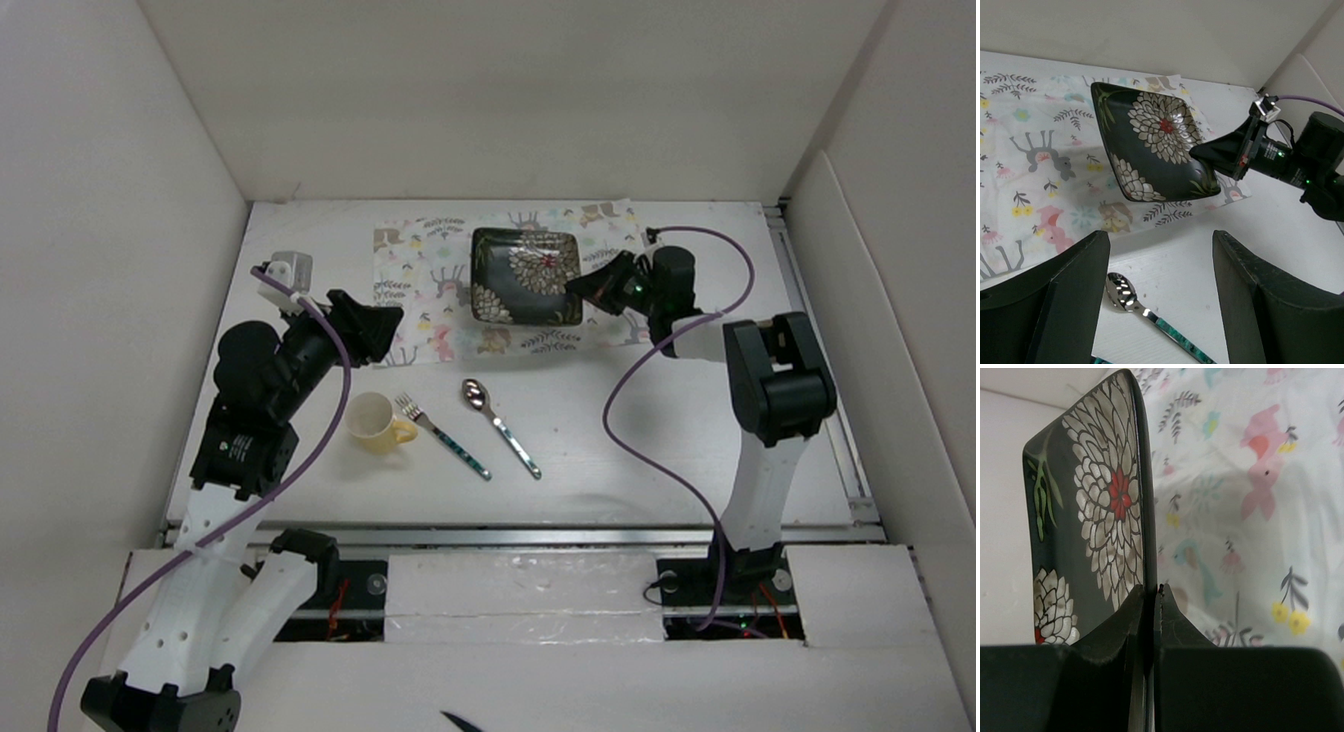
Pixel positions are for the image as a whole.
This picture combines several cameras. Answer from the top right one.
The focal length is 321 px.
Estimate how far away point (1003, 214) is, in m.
0.43
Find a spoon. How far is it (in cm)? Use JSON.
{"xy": [1157, 319], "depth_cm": 44.8}
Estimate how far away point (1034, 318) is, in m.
0.07
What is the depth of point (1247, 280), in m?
0.09
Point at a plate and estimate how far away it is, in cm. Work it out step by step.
Position in the image: (1152, 144)
Opposite edges: (1133, 89), (1174, 202)
Size in the image = √((1174 − 1133)² + (202 − 89)²) = 120 px
True size ≈ 18.6 cm
Distance from the camera = focal length × true size ÷ size in the image = 321 × 18.6 ÷ 120 = 49.8 cm
